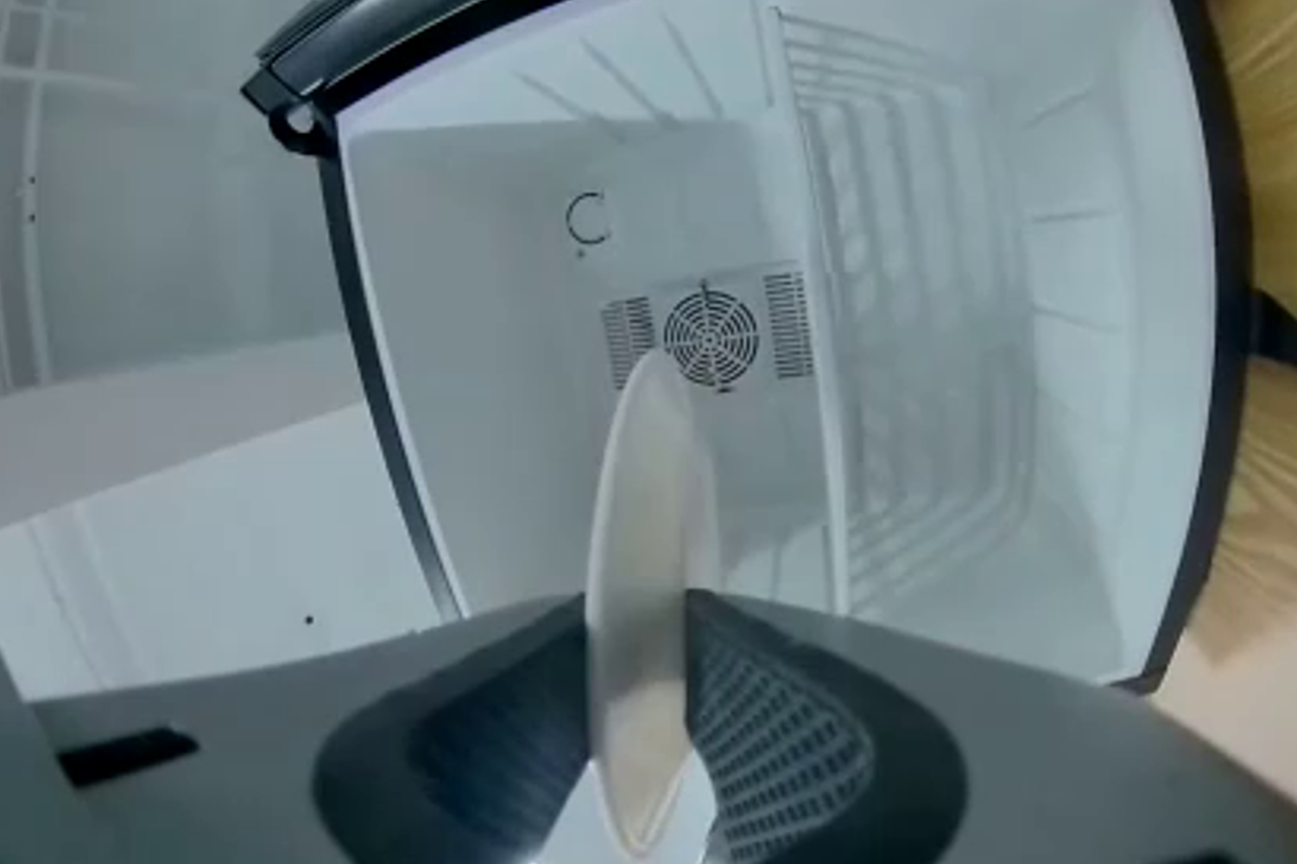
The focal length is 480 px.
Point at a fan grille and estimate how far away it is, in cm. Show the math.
Location: (710, 330)
Endpoints: (677, 303), (744, 370)
Size in the image = √((744 − 677)² + (370 − 303)²) = 95 px
True size ≈ 8.0 cm
Distance = focal length × true size / size in the image = 480 × 8.0 / 95 = 40.4 cm
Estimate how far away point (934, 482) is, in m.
0.37
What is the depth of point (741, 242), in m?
0.38
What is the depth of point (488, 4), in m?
0.18
